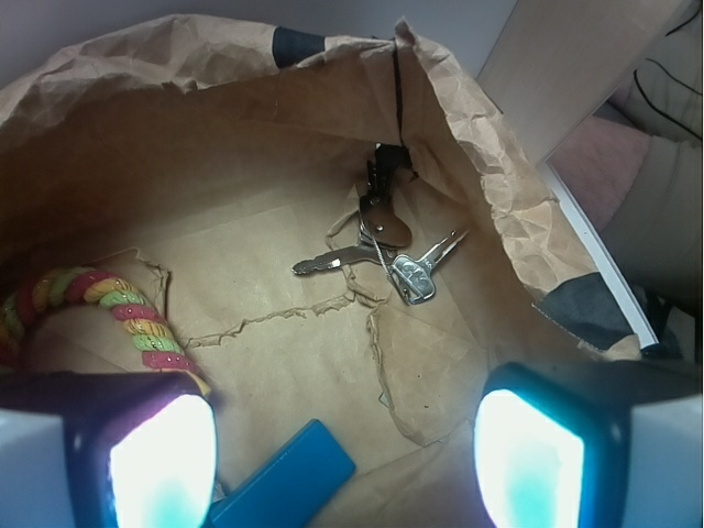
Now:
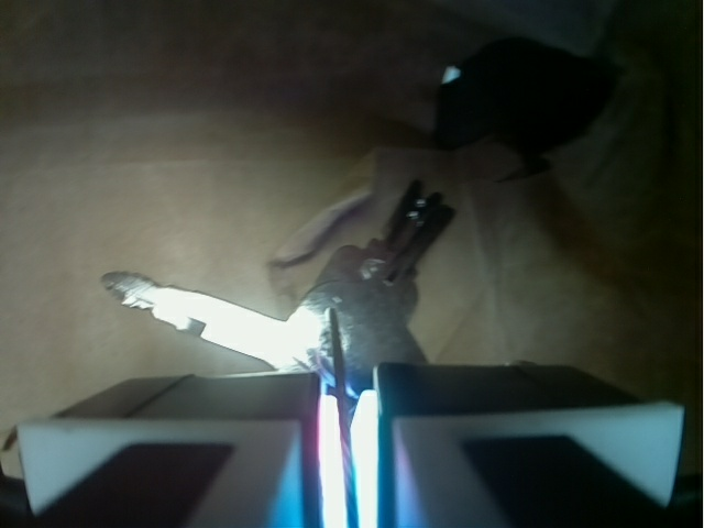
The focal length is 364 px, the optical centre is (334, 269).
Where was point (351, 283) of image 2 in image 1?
[359, 237]
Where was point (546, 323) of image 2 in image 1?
[444, 235]
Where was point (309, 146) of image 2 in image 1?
[328, 189]
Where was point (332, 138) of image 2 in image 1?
[336, 183]
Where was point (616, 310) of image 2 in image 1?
[467, 220]
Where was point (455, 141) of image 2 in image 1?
[387, 171]
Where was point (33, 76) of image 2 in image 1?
[213, 186]
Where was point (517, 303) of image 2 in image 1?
[431, 230]
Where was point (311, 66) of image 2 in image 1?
[321, 156]
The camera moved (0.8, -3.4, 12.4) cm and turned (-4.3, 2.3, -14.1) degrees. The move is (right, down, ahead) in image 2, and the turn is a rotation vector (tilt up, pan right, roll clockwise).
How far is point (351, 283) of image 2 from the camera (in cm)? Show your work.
In image 1: (359, 237)
Lens distortion: small
With the camera's turn undone = (359, 237) rotated by (4.3, -2.3, 14.1) degrees = (355, 215)
Shift in y = 215 − 283 = -68 px
Pixels from centre = 215 − 269 = -54 px
Depth = (focal length × move down − pixels from centre × move ahead) / shift = (364 × (-3.4) − (-54) × 12.4) / (-68) = (-1237.6 − (-669.6)) / (-68) = -568 / (-68) = 8.4 cm
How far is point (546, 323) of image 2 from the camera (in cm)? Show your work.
In image 1: (444, 235)
Lens distortion: small
With the camera's turn undone = (444, 235) rotated by (4.3, -2.3, 14.1) degrees = (437, 234)
Shift in x = 437 − 546 = -109 px
Pixels from centre = 437 − 334 = 103 px
Depth = (focal length × move right − pixels from centre × move ahead) / shift = (364 × 0.8 − 103 × 12.4) / (-109) = (291.2 − 1277.2) / (-109) = -986 / (-109) = 9.0 cm
